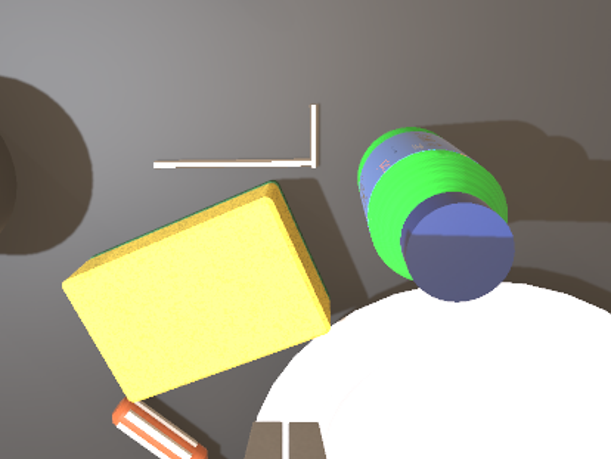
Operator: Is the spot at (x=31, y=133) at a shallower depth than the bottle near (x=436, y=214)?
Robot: No
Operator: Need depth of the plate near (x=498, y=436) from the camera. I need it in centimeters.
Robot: 29.3 centimeters
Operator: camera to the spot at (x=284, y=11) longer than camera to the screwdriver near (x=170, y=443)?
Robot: No
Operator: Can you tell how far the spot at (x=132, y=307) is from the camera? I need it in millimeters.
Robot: 242 millimeters
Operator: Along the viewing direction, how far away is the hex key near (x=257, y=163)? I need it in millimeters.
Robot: 254 millimeters
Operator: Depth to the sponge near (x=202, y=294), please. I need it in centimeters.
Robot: 23.9 centimeters
